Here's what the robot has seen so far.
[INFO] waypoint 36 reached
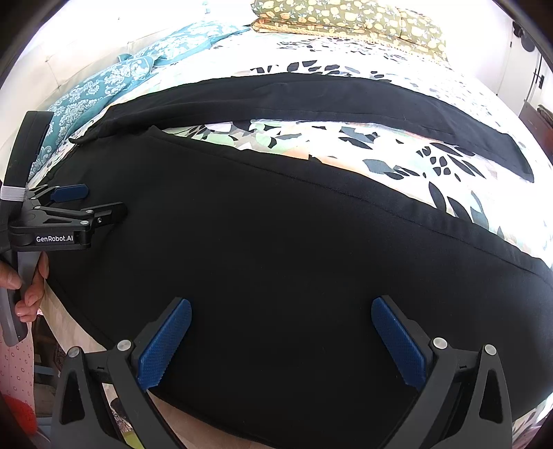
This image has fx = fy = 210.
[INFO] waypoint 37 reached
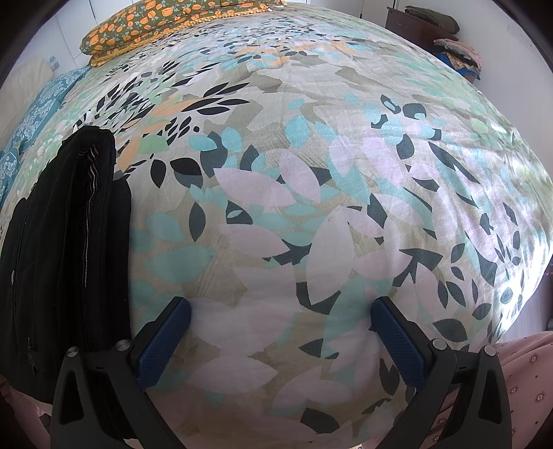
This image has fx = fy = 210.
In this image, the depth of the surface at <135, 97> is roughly 0.235 m.
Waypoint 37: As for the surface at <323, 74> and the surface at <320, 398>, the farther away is the surface at <323, 74>.
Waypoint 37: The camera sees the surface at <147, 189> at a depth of 0.140 m.
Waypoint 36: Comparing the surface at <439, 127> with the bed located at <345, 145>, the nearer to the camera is the bed located at <345, 145>.
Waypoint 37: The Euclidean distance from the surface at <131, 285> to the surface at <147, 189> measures 0.076 m.
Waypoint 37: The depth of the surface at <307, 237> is 0.115 m.
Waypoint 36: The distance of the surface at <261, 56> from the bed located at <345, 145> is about 0.483 m.
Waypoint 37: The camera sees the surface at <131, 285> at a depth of 0.109 m.
